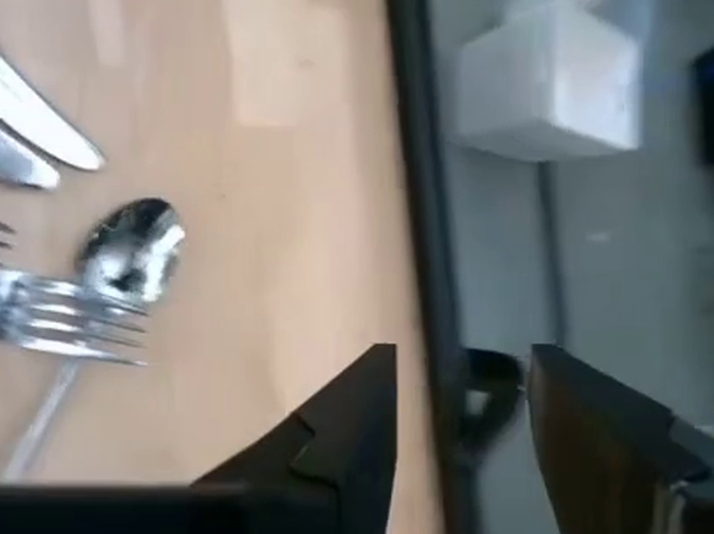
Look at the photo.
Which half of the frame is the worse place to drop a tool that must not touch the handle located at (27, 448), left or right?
Left.
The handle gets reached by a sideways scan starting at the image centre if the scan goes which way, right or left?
Left.
